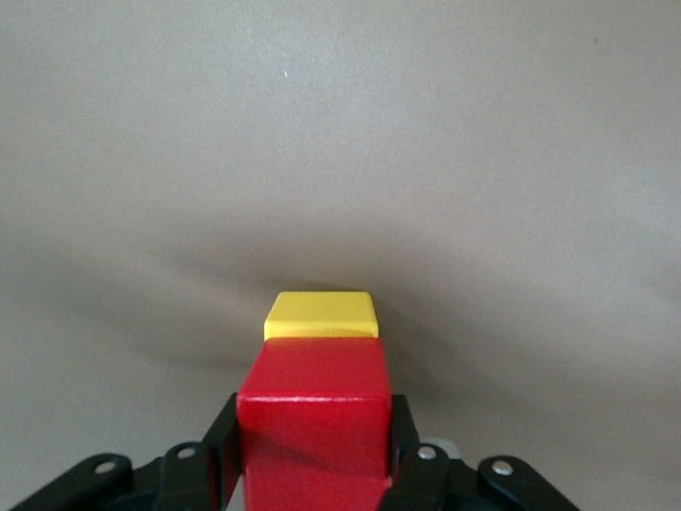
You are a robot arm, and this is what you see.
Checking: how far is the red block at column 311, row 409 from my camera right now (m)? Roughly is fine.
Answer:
Estimated at 0.14 metres.
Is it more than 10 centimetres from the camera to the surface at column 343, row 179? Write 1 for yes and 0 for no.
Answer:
1
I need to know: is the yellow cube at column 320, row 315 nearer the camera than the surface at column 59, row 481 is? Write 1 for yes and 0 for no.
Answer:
0
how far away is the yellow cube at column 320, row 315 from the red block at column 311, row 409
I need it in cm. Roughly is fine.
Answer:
Estimated: 6 centimetres.
